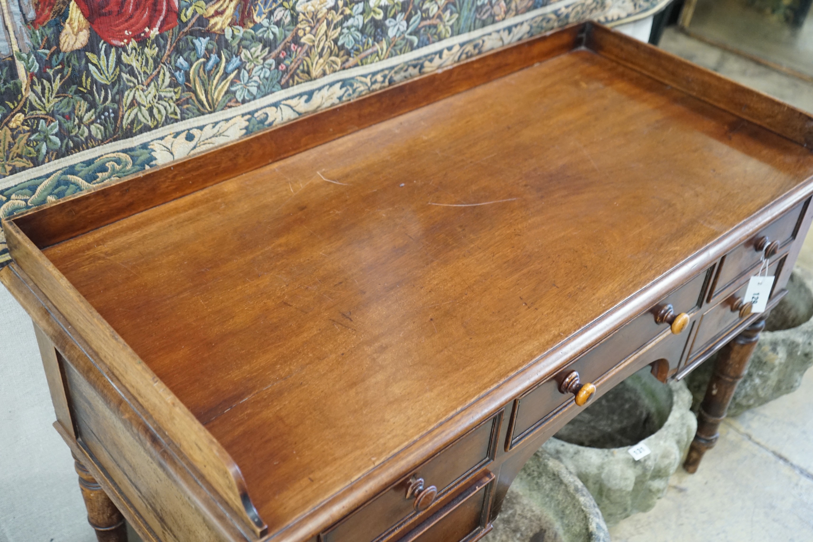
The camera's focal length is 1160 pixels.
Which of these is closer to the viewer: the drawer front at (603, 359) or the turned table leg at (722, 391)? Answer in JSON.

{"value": "drawer front"}

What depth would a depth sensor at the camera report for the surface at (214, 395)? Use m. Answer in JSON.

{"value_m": 1.54}

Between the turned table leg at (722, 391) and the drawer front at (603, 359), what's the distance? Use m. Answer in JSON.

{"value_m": 0.68}

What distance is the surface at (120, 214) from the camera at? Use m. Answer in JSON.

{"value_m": 1.76}

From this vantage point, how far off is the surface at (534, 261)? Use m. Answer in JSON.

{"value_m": 1.75}

